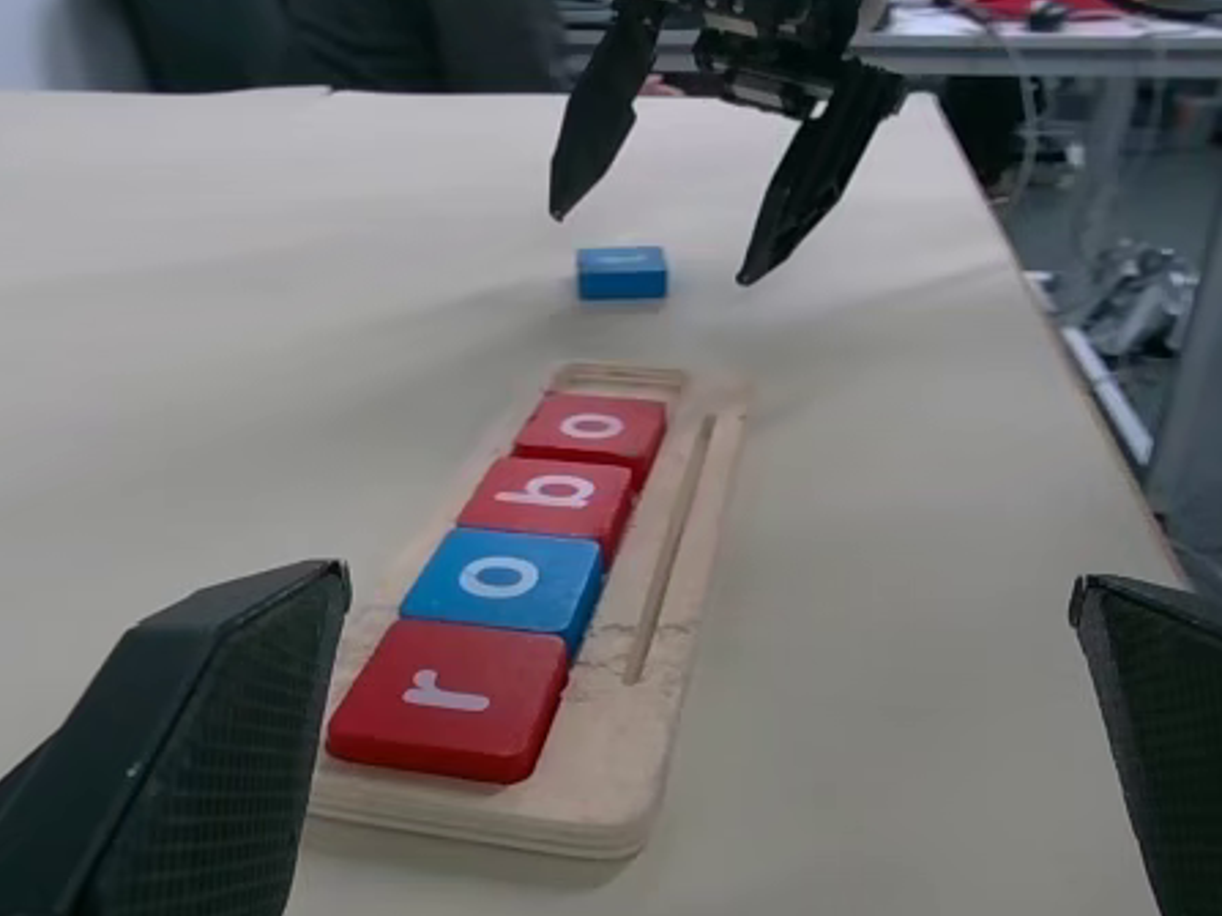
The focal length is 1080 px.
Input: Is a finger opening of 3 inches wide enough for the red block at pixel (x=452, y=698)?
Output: yep
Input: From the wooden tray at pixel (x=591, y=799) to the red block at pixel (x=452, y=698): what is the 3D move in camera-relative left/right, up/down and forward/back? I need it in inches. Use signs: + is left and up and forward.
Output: [0.8, 0.5, 0.4]
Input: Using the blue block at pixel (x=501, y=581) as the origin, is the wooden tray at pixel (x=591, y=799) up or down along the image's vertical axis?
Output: down
